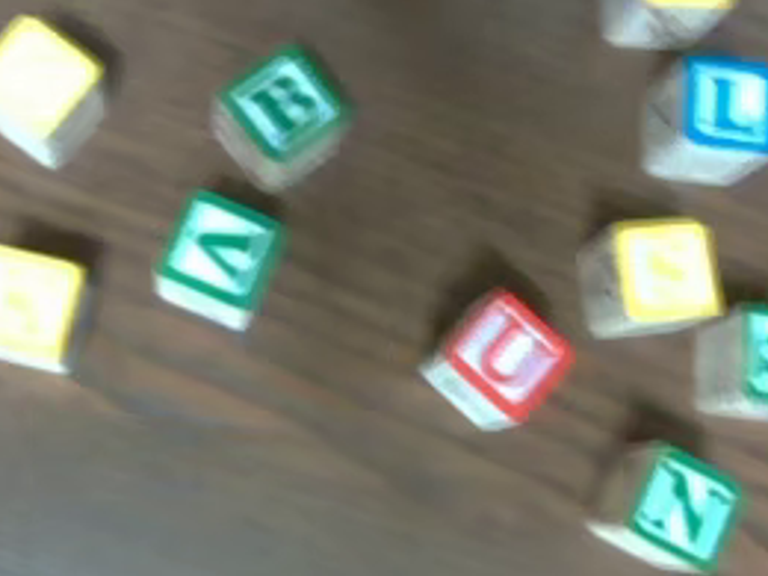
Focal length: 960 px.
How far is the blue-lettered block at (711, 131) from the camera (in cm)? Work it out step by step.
Physical size ≈ 4.2 cm
Endpoints: (711, 57), (711, 184)
Size in pixels = 184 - 57 = 127 px
Depth = focal length * physical size / size in pixels = 960 * 4.2 / 127 = 31.7 cm
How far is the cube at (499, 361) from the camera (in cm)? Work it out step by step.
Physical size ≈ 3.7 cm
Endpoints: (458, 410), (535, 320)
Size in pixels = sqrt((535 - 458)^2 + (410 - 320)^2) = 118 px
Depth = focal length * physical size / size in pixels = 960 * 3.7 / 118 = 30.1 cm
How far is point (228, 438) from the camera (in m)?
0.313
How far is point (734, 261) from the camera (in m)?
0.333
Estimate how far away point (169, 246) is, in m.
0.290
